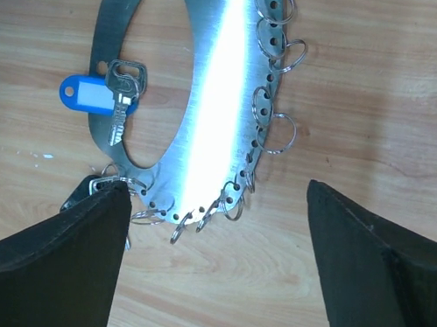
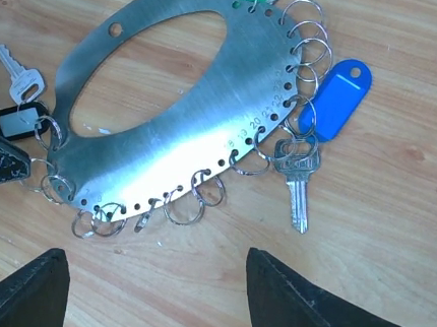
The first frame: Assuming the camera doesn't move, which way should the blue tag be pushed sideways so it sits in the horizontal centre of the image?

right

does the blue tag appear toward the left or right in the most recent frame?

right

